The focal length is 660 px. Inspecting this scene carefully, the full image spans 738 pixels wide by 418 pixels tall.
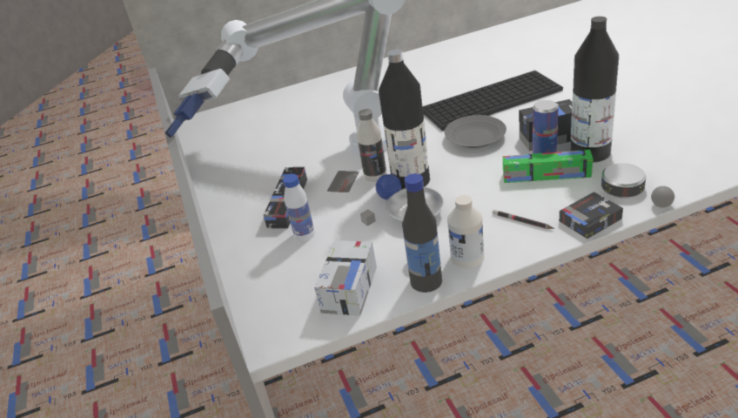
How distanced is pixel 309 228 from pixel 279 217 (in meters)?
0.08

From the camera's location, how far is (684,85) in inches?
65.72

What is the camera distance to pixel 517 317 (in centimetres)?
199.0

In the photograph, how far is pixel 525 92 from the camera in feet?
5.66

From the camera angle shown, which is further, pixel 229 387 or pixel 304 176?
pixel 229 387

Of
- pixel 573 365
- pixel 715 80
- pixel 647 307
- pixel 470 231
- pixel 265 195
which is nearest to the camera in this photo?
pixel 470 231

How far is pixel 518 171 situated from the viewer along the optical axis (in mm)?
1420

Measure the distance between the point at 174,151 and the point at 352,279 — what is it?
0.53 metres

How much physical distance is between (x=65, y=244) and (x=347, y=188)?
1645 mm

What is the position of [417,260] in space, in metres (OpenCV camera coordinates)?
(0.085, 0.091, 1.159)

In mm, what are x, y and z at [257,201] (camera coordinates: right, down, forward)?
(-258, -17, 1521)

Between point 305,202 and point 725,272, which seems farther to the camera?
point 725,272

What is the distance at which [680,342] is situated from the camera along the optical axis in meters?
1.83

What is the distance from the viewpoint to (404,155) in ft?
4.63

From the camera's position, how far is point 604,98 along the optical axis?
4.476 ft

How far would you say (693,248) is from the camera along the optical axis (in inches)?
83.45

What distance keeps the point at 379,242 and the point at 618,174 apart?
0.51m
